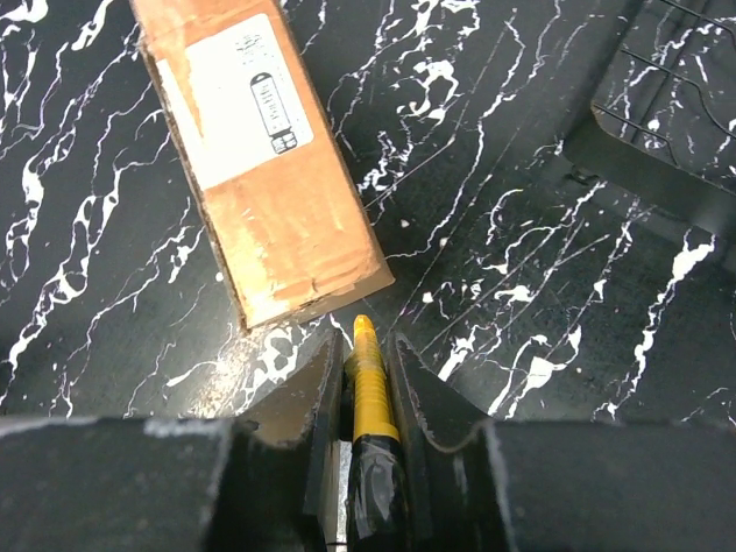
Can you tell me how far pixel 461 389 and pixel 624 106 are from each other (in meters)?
0.201

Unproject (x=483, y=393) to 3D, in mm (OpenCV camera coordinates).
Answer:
(70, 71, 275)

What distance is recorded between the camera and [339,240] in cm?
21.9

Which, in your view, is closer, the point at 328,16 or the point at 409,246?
the point at 409,246

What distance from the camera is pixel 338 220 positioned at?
22.0 centimetres

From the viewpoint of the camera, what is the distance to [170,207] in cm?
31.1

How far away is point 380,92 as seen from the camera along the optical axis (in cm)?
30.0

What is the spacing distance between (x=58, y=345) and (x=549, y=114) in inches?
14.20

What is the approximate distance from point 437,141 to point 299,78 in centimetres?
10.1

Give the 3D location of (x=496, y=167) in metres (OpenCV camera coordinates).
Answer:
(0.081, -0.068, 0.286)

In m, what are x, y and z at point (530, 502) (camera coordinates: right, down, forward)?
(0.011, 0.015, 0.030)

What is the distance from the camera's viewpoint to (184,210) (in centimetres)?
31.0

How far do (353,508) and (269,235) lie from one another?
0.532 feet

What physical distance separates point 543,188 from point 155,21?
238 mm

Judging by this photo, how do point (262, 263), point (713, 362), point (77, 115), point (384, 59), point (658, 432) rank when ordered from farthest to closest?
1. point (77, 115)
2. point (384, 59)
3. point (713, 362)
4. point (262, 263)
5. point (658, 432)

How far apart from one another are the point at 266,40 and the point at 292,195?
83 mm

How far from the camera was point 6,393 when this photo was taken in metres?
0.315

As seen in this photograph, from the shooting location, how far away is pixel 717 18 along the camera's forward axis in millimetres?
277

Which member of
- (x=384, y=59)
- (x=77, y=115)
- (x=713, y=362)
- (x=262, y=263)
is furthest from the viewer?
(x=77, y=115)

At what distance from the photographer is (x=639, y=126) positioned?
0.277m

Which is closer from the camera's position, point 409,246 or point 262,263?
point 262,263

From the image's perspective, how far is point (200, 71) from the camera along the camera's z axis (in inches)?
9.28

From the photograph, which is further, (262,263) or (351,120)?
(351,120)
